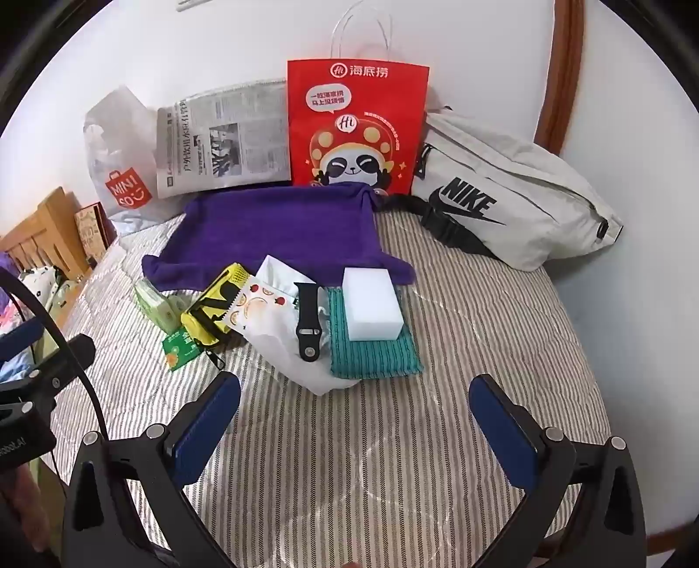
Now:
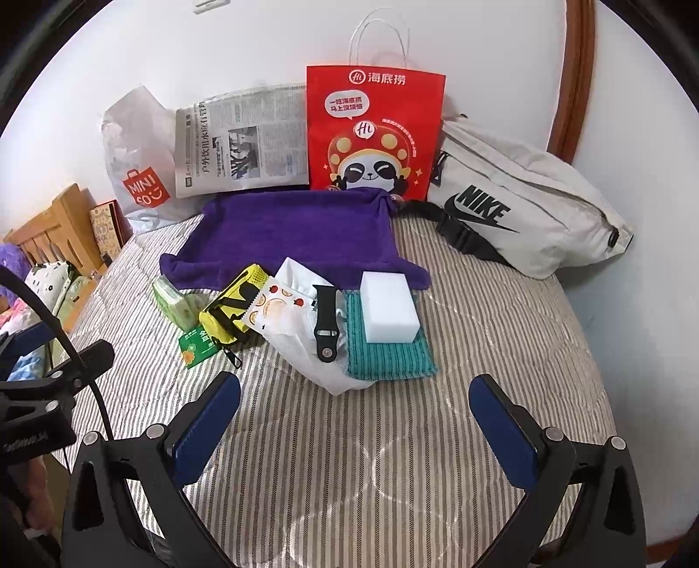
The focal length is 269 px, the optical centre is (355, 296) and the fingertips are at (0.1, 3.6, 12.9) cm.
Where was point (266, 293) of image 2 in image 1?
[246, 293]
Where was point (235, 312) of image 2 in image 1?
[216, 312]
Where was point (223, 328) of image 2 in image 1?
[204, 329]
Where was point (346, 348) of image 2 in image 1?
[329, 347]
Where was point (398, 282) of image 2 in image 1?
[381, 277]
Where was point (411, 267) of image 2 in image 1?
[395, 262]
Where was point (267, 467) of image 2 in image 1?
[253, 470]
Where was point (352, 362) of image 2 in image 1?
[335, 361]
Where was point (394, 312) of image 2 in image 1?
[377, 308]
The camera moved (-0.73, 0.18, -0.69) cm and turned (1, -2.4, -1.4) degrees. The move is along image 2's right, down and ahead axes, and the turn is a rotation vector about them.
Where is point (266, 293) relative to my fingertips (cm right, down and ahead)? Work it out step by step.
Same point in image 1: (246, 293)
Lens distortion: small
Without the rotation = (246, 293) rotated by (-1, 2.4, 1.4) degrees = (259, 295)
Shift in x = 259 − 266 = -7 px, too small to triangulate
Depth ≈ 29.1 cm
Right of the camera ≈ -10.0 cm
Down from the camera ≈ -0.3 cm
Offset = (right, down, depth) − fingertips = (-10.0, -0.3, 29.1) − (0.1, 3.6, 12.9) = (-10.1, -3.9, 16.2) cm
Between the fingers? no
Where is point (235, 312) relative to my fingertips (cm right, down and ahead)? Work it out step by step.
Same point in image 1: (216, 312)
Lens distortion: too large to triangulate
Depth ≈ 29.0 cm
Right of the camera ≈ -13.9 cm
Down from the camera ≈ 1.8 cm
Offset = (right, down, depth) − fingertips = (-13.9, 1.8, 29.0) − (0.1, 3.6, 12.9) = (-14.0, -1.8, 16.1) cm
Between the fingers? no
